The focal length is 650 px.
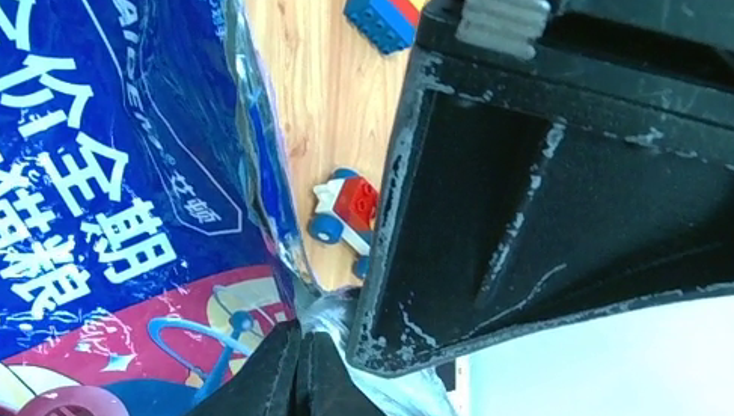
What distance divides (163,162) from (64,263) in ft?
0.140

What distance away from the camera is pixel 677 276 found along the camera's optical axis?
4.64 inches

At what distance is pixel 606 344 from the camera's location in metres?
0.622

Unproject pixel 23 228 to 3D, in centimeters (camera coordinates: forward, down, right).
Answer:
(16.4, 0.5, -9.0)

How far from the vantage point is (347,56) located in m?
0.592

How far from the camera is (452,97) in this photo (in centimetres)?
10.6

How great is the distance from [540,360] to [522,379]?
2.8cm

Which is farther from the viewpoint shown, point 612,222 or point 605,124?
point 612,222

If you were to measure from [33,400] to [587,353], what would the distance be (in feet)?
1.812

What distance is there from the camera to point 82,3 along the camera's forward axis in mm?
141

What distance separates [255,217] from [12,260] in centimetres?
7.0

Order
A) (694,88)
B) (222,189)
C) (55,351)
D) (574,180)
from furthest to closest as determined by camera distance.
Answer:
(55,351) > (222,189) > (574,180) > (694,88)

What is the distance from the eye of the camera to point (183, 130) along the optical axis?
0.150 metres

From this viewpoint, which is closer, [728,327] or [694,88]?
[694,88]

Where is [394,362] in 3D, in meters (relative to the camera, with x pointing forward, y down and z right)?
(0.148, 0.036, 0.006)

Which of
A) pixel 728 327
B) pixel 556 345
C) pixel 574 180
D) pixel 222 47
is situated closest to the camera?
pixel 574 180

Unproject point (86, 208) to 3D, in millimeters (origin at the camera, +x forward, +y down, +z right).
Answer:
(162, 0, -72)

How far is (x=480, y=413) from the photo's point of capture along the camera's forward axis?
68.7 centimetres

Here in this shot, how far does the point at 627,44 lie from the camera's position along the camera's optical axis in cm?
9.5

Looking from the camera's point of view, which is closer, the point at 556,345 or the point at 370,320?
the point at 370,320

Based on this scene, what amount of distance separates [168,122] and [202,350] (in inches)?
2.62

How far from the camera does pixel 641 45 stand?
0.310 feet
